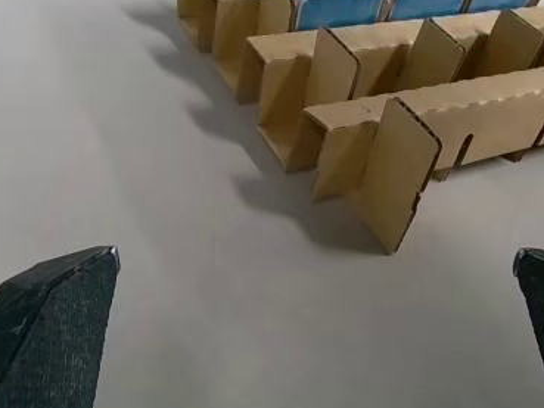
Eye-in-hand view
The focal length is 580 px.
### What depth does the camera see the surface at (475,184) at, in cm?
~22.5 cm

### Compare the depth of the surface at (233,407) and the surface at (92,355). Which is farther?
the surface at (233,407)

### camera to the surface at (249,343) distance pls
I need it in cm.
~15.6 cm

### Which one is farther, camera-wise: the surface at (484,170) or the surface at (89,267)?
the surface at (484,170)

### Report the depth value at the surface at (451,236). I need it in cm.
~20.1 cm

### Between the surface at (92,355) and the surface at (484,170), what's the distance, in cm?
~18.8 cm

